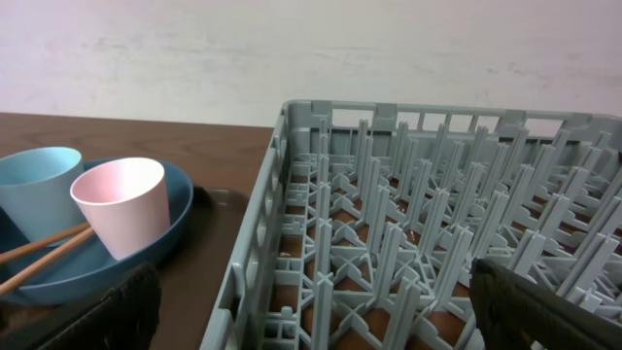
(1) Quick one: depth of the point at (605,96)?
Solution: The camera sees the point at (605,96) at a depth of 53.2 cm.
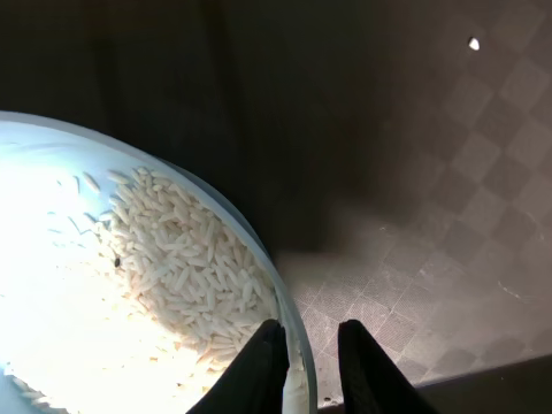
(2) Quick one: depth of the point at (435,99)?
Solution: The camera sees the point at (435,99) at a depth of 10.7 cm.
